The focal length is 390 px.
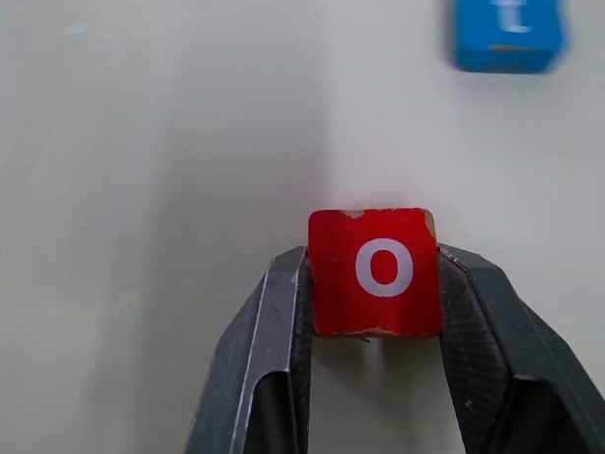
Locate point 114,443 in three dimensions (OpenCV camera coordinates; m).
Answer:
(-0.048, 0.055, 0.096)

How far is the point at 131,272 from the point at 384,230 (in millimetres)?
72

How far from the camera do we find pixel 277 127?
123 millimetres

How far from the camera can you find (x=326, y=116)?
12.4 cm

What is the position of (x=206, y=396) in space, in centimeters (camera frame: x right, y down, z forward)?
(-1.5, 2.6, 5.9)

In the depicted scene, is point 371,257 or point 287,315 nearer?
point 287,315

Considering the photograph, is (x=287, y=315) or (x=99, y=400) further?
(x=99, y=400)

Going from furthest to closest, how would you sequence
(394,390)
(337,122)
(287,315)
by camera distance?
(337,122)
(394,390)
(287,315)

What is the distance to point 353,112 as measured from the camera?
12.4 centimetres

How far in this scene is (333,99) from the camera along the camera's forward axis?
12.6cm

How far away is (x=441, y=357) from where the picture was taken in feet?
0.310

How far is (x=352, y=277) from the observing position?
9.6 centimetres

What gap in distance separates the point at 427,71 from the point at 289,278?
0.288 feet

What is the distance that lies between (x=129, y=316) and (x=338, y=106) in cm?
8.9

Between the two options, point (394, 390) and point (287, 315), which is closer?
point (287, 315)

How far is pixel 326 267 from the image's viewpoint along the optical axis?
9.7 cm

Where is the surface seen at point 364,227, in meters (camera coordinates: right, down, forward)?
(0.016, 0.000, 0.099)

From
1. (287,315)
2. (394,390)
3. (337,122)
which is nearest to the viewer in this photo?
(287,315)

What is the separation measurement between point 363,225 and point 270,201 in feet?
0.096

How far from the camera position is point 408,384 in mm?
93

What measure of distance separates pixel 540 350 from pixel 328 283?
4.7 centimetres

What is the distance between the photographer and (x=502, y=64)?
11.8 centimetres

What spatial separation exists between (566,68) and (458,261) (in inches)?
3.27
